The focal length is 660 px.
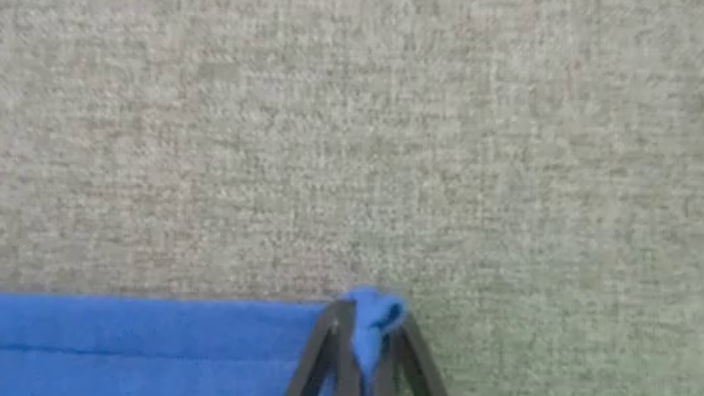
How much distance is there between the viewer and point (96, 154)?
105 mm

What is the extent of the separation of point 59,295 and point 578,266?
7.8 cm

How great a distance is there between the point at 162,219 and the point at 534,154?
6.0 cm

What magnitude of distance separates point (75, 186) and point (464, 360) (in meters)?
0.066

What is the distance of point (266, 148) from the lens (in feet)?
0.346

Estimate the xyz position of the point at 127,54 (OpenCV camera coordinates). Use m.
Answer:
(-0.037, -0.023, 0.109)

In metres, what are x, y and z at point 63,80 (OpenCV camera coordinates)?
(-0.047, -0.019, 0.108)

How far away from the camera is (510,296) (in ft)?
0.331

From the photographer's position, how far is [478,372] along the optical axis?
9.8 cm

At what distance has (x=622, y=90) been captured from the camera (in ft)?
0.356

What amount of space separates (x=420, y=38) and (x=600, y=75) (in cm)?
3.0

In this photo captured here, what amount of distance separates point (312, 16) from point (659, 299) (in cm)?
7.2

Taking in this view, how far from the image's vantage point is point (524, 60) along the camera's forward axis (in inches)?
4.31

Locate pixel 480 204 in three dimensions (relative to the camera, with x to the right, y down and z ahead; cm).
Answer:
(2.0, 0.1, 10.4)

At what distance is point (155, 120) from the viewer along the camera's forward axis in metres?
0.107

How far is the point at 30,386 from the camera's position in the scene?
0.093 meters

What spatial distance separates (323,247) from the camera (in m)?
0.102

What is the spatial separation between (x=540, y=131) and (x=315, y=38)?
0.131ft
